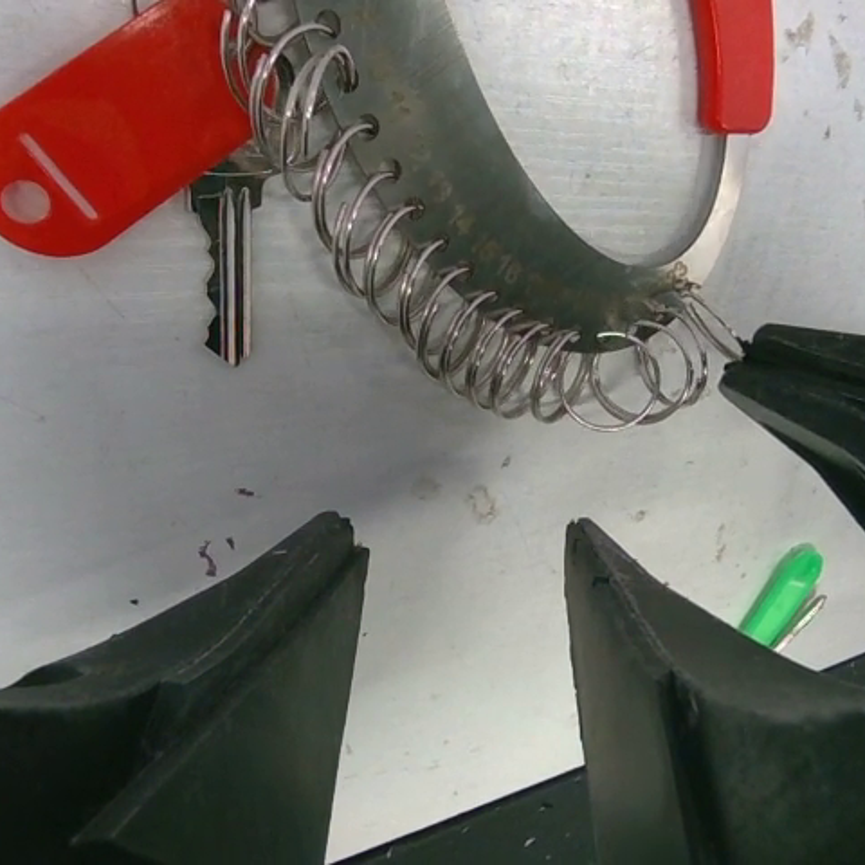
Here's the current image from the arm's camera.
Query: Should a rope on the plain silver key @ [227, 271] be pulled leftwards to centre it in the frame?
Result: no
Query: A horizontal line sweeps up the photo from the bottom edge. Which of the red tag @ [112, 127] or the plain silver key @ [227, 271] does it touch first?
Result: the plain silver key
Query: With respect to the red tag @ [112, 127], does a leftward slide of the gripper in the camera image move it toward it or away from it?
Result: toward it
